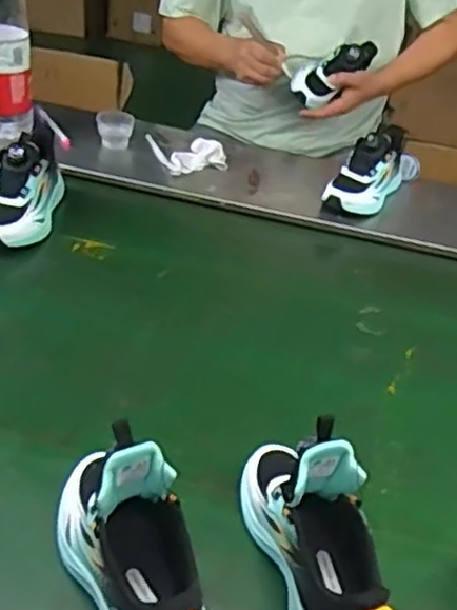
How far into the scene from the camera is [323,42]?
4.414ft

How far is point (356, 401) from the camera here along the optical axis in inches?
31.33

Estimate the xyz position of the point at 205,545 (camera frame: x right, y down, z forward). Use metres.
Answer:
(-0.020, 0.212, 0.632)

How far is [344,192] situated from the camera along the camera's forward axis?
1.077 meters

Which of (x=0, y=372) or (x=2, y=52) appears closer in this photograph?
(x=0, y=372)

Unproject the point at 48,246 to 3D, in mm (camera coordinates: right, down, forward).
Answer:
(-250, -83, 998)

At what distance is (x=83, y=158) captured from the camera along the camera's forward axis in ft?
3.932

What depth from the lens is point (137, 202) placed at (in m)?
1.114

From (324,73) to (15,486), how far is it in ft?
3.104

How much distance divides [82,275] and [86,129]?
0.398 metres

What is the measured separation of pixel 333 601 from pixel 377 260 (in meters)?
0.618

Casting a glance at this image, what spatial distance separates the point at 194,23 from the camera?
1.430 metres

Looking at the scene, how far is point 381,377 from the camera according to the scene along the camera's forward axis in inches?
32.68

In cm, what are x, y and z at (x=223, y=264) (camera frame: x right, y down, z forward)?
(-0.7, -5.9, 103.9)

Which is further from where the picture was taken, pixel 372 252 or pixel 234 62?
pixel 234 62

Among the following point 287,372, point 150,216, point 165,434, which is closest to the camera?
point 165,434

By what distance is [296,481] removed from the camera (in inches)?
21.83

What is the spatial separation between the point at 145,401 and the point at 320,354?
25.7 cm

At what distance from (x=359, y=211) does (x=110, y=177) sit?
0.400m

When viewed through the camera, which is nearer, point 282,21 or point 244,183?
point 244,183

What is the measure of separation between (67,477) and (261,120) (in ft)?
3.137

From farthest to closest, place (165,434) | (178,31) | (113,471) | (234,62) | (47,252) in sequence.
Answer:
(178,31) > (234,62) > (47,252) > (165,434) > (113,471)

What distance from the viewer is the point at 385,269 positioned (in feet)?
3.478
